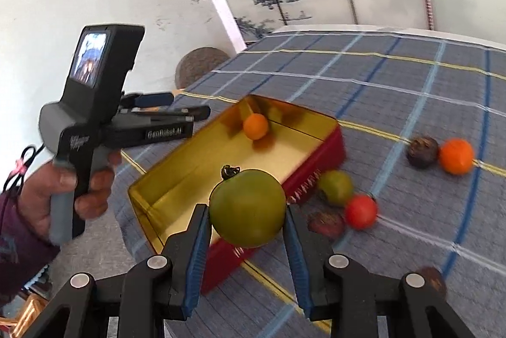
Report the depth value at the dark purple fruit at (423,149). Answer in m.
About 0.228 metres
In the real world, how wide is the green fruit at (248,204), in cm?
About 3.3 centimetres
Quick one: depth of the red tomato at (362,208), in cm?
About 21.1 centimetres
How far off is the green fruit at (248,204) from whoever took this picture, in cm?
About 10.5 centimetres
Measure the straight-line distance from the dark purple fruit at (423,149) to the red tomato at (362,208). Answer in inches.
About 3.9 inches
